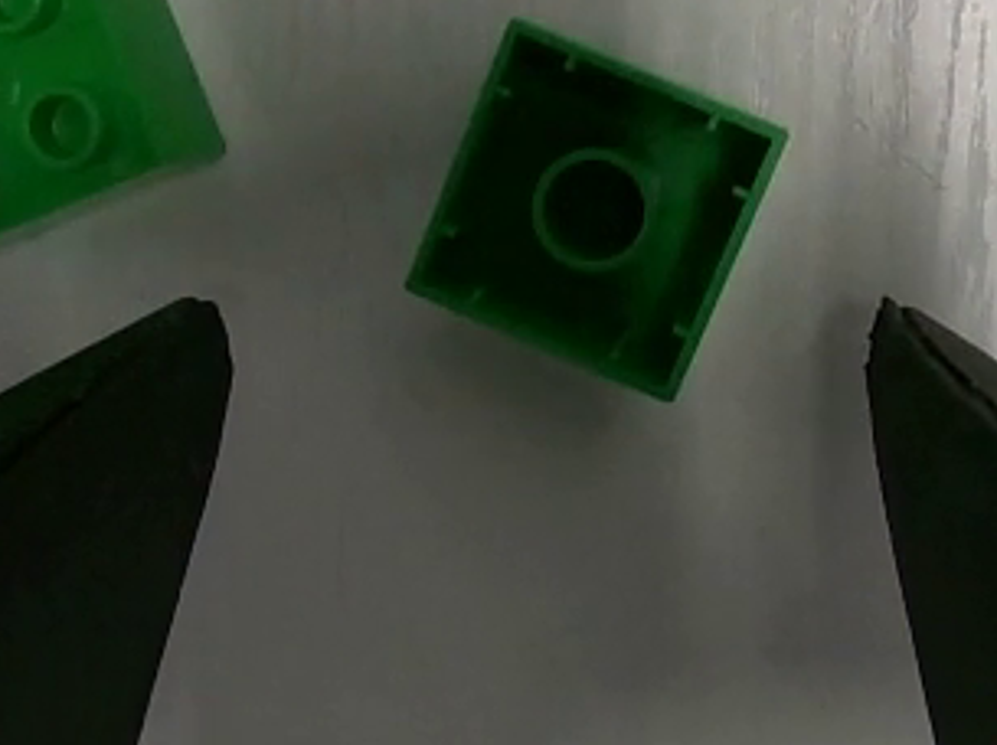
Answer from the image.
Is the four-stud brick seen at column 21, row 31 down or up from the small brick seen at column 599, row 210, going by the image?
Answer: Up
Does the four-stud brick seen at column 21, row 31 have to move left or right to be centred horizontally in the picture?
Answer: Right
in the frame, does the four-stud brick seen at column 21, row 31 sit left or right of the small brick seen at column 599, row 210?
Answer: Left
The small brick seen at column 599, row 210 narrower than 0.014 meters? Write 1 for yes and 0 for no.
Answer: 0
